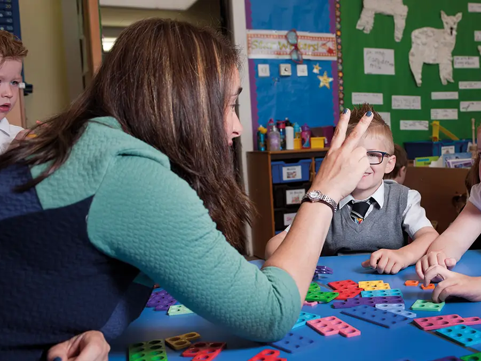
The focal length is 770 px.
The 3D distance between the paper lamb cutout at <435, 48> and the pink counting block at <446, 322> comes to 114.7 inches.
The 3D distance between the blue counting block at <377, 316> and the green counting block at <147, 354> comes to 10.9 inches.
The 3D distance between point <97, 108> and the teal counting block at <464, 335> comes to 19.1 inches.
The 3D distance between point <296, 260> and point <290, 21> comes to 100.2 inches.
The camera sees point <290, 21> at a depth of 129.6 inches.
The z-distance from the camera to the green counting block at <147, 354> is 33.5 inches.
